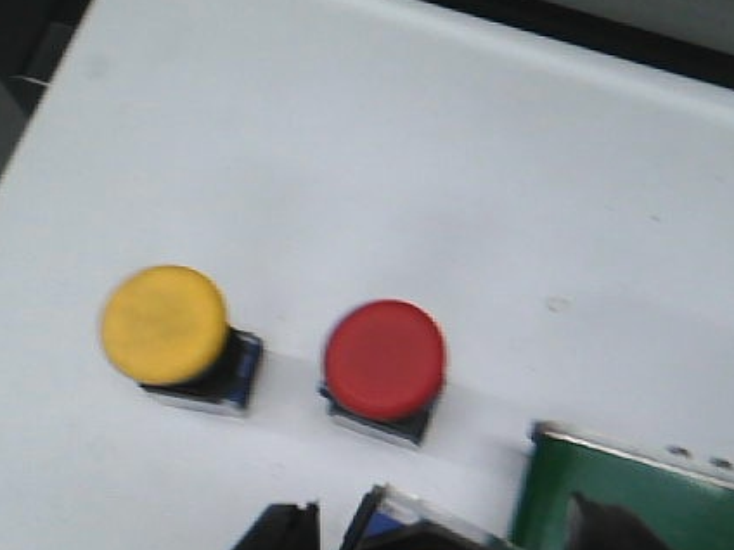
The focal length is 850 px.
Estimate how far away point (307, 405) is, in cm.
33.2
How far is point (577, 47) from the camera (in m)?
0.376
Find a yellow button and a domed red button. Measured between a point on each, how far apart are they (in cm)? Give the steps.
Yellow button: at (163, 331), depth ≈ 26.0 cm
Domed red button: at (386, 351), depth ≈ 26.1 cm
Difference across the image ≈ 6.8 cm
Depth difference = 26.1 − 26.0 = 0.1 cm
Straight-line distance = √(difference across the image² + depth difference²) = √(6.8² + 0.1²) = 6.8 cm
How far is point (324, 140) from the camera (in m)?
0.361
